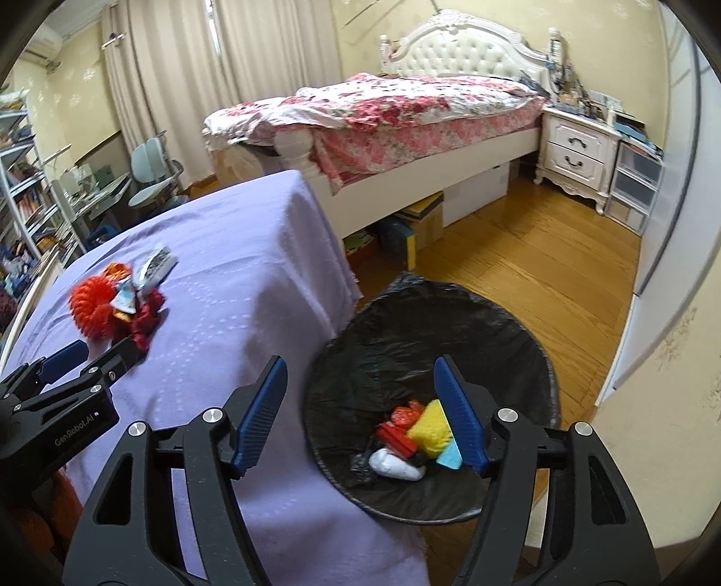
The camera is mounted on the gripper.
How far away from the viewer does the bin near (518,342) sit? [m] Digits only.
0.28
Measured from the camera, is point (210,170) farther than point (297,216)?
Yes.
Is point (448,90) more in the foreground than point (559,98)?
Yes.
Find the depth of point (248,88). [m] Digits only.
2.08
